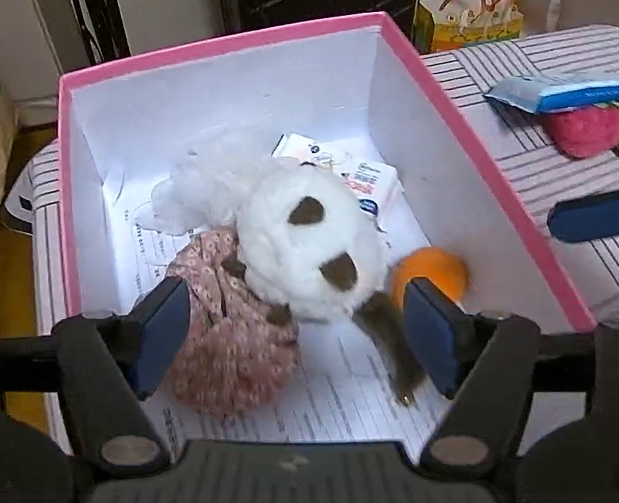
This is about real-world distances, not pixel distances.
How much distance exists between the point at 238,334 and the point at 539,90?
275mm

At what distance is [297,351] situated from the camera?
29.9cm

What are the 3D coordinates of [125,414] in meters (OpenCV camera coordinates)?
(-0.025, 0.023, 0.073)

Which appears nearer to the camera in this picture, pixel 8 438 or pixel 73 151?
pixel 8 438

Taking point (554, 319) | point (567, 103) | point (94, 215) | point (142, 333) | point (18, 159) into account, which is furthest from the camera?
point (18, 159)

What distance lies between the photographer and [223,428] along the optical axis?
29.5 centimetres

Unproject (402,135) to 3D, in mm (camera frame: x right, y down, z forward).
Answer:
(60, -74, 351)

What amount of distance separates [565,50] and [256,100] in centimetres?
33.1

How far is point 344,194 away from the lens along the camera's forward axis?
29.3cm

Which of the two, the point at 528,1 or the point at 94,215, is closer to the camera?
the point at 94,215

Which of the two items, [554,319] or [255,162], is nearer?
[554,319]

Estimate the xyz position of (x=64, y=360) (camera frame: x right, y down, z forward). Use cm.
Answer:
(-4.3, 2.1, 9.2)

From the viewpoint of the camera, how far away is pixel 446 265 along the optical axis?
315 millimetres

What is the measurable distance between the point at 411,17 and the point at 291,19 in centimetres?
26.4

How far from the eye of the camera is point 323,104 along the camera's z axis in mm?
374

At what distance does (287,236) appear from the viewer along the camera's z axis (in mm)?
283

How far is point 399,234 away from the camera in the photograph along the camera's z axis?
36.5 centimetres

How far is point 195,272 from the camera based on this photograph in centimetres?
30.8

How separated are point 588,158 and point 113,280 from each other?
1.196ft

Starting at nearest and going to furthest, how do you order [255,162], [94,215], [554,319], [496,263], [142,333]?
[142,333], [554,319], [496,263], [94,215], [255,162]

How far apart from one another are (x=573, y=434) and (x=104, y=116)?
322 mm

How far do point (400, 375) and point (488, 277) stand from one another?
7.2 centimetres

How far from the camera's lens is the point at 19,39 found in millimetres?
1064
